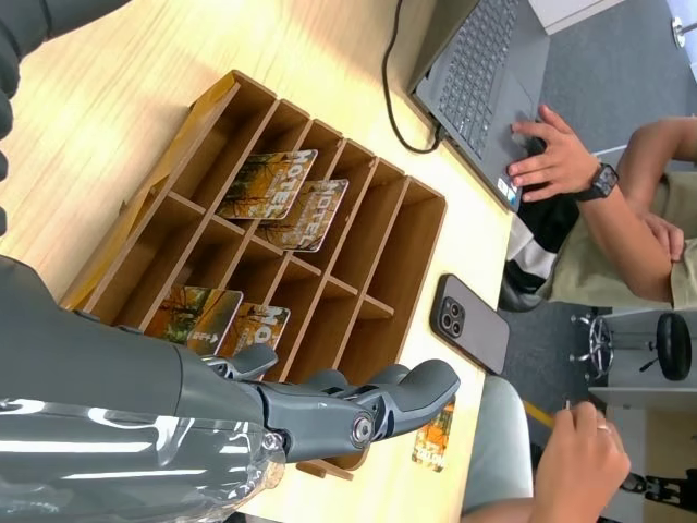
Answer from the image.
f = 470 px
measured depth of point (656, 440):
114.2 inches
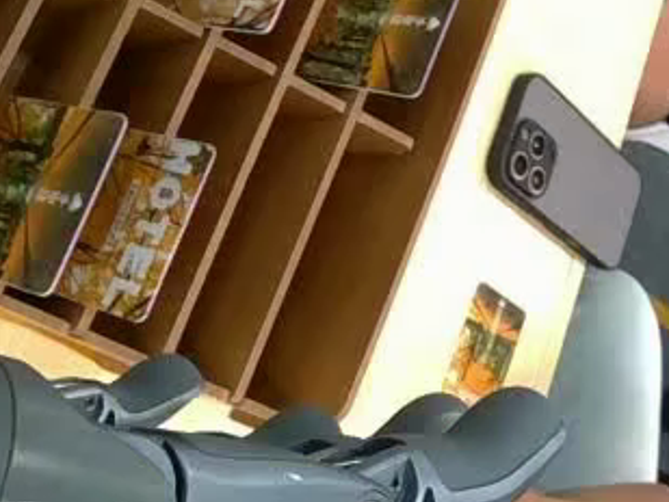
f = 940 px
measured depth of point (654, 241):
95.5 inches
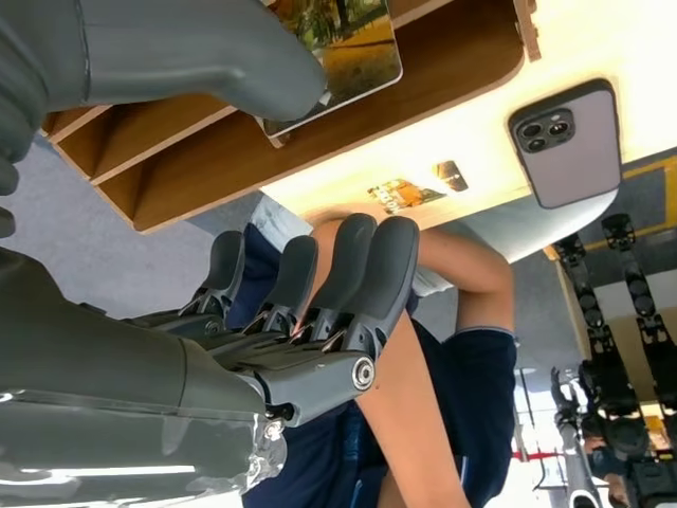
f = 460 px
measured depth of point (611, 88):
13.3 inches
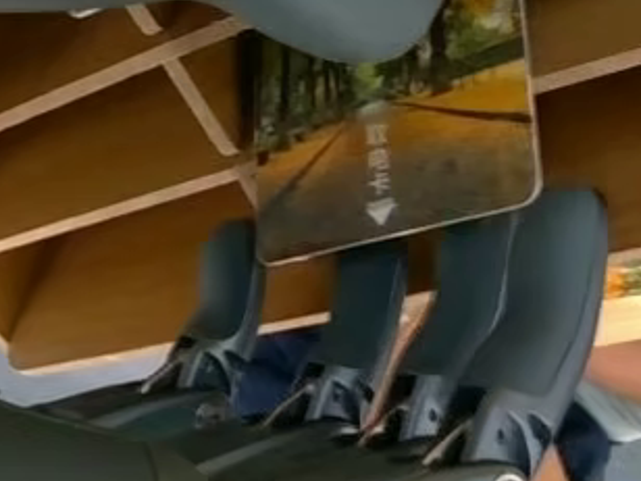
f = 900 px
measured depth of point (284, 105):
6.5 inches
